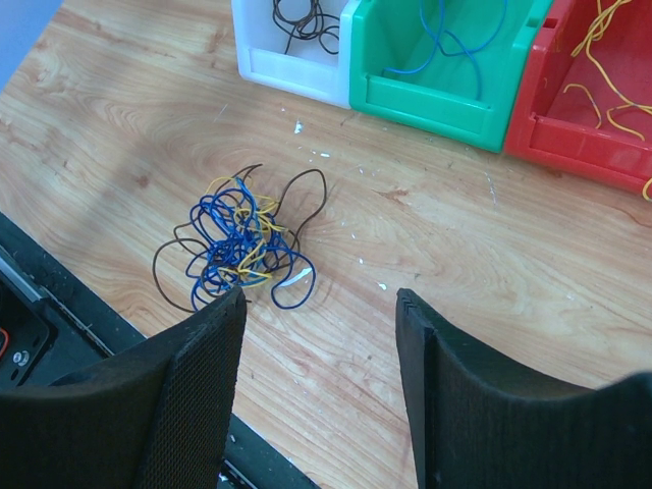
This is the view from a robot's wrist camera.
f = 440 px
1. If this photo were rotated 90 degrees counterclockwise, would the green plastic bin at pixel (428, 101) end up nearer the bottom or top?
top
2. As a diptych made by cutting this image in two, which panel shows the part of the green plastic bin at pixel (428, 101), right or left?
right
